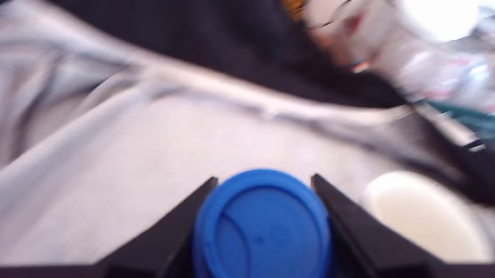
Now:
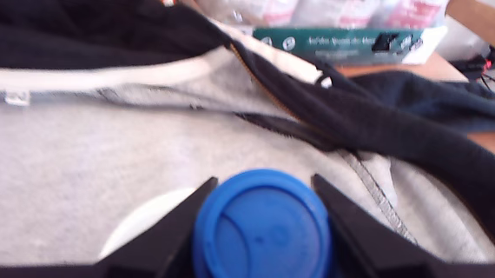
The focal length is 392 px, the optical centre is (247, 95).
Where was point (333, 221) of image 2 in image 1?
on the gripper
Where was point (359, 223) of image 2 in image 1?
on the gripper
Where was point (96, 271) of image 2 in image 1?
on the gripper
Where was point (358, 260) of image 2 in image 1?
on the gripper
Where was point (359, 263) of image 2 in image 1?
on the gripper
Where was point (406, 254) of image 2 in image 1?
on the gripper
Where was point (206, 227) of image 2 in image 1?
on the gripper
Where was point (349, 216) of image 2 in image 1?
on the gripper
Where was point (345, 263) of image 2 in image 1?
on the gripper
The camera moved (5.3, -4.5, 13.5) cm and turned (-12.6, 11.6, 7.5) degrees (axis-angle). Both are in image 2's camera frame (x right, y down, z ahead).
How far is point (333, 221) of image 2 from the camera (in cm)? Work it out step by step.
Same point in image 1: it moves with the camera, so can't triangulate
Depth by eye: about 9.9 cm
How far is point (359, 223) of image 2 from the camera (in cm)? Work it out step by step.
Same point in image 1: it moves with the camera, so can't triangulate
Depth by eye: about 9.4 cm
